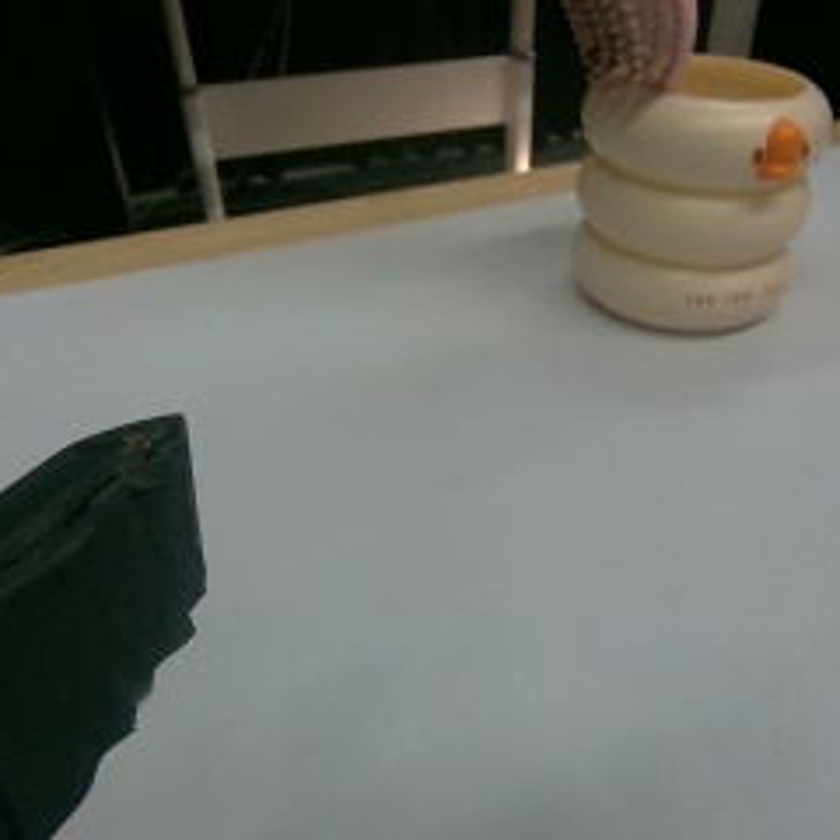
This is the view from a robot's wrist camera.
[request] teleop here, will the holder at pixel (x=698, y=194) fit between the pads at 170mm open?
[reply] Yes.
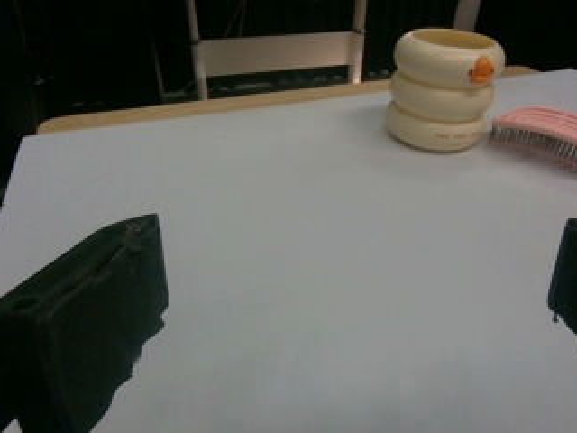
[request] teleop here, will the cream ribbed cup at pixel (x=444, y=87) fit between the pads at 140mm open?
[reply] Yes.
